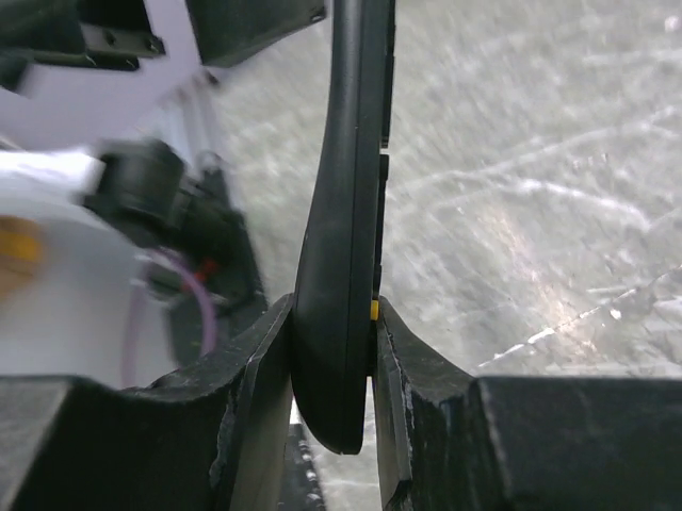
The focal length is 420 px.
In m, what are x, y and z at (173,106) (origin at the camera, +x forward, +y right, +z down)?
(0.632, -0.266, -0.222)

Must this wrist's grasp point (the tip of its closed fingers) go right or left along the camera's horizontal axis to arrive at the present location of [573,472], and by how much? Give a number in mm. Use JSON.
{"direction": "right", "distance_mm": 21}

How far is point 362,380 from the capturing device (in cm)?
10.7

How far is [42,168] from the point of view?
371 mm

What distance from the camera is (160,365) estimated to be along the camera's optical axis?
44.6 cm

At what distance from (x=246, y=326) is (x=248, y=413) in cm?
36.1

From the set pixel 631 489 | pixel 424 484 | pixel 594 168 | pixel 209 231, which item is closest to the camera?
pixel 631 489

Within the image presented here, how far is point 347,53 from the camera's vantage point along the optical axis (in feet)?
0.325

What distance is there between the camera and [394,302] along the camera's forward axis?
362mm

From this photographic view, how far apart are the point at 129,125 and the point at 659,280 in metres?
0.710

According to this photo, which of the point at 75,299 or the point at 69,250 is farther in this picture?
the point at 69,250

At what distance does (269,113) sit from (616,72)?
37.6cm

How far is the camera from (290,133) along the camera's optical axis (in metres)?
0.500

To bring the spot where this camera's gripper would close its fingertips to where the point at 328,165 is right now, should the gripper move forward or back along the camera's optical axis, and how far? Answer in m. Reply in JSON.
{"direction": "back", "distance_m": 0.045}

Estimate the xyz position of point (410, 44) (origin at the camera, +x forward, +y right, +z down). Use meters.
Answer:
(0.470, 0.070, -0.236)

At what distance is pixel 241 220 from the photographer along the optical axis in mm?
478

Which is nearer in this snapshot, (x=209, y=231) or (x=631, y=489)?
(x=631, y=489)

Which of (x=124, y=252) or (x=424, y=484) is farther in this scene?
(x=124, y=252)

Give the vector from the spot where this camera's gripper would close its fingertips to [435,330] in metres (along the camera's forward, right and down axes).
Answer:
(0.188, 0.075, 0.044)

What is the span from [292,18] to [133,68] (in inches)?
3.23

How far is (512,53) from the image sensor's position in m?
0.406

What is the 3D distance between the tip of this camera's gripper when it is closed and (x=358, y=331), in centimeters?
4.4

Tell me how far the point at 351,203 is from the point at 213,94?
579 millimetres

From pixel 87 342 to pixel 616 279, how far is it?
56.3cm

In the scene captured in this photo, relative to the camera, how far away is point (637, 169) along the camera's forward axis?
12.46 inches

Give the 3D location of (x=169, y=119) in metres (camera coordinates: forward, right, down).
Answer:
(0.622, -0.267, -0.199)

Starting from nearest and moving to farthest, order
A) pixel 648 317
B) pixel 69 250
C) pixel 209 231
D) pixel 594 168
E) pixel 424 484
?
1. pixel 424 484
2. pixel 648 317
3. pixel 594 168
4. pixel 209 231
5. pixel 69 250
